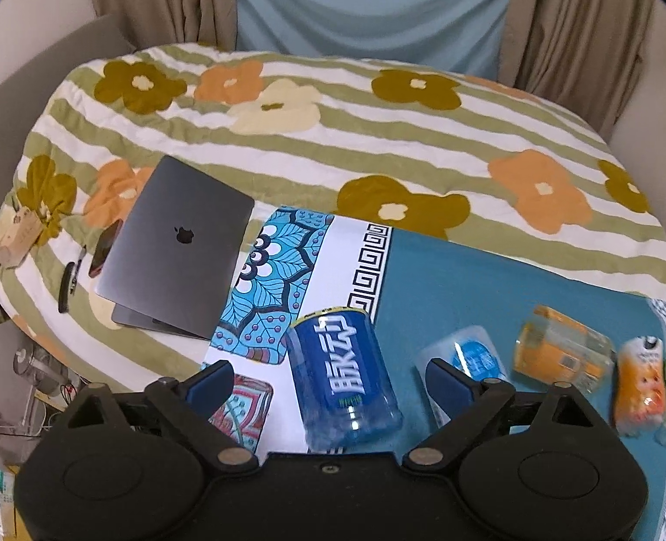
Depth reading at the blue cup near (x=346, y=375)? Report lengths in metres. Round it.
0.19 m
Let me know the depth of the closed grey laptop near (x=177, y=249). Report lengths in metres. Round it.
0.49 m
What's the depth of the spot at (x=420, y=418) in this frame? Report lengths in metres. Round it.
0.23 m
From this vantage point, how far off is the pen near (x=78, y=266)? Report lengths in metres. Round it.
0.54 m
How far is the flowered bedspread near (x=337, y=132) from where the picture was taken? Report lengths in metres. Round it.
0.73 m
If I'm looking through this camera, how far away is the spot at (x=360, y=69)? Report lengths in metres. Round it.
0.89 m
